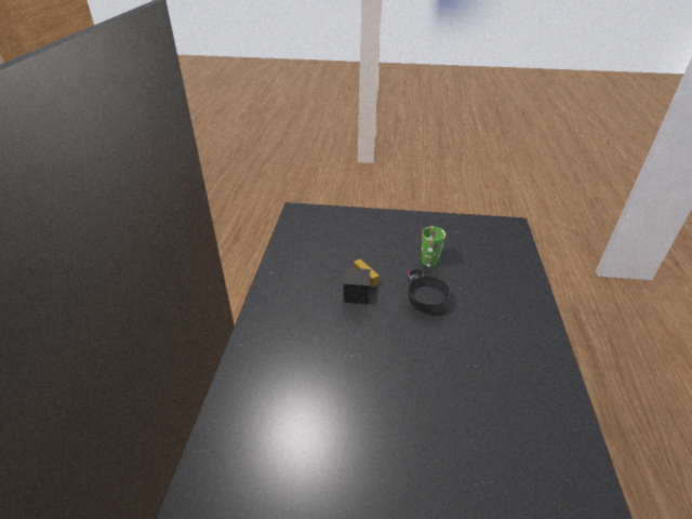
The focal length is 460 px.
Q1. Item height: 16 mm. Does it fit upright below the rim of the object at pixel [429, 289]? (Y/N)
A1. Y.

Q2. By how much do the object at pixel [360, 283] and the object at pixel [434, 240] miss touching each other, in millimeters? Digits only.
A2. 157

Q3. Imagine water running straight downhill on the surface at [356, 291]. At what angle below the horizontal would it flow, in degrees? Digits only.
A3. 90

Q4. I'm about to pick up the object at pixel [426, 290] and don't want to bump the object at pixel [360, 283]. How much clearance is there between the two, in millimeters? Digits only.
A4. 87

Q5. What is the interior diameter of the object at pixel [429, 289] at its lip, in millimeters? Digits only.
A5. 90

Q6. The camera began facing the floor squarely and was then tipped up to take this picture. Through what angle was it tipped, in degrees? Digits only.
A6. 51

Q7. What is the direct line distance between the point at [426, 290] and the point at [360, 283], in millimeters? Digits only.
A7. 168

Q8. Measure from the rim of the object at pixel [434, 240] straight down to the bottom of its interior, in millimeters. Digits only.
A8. 79

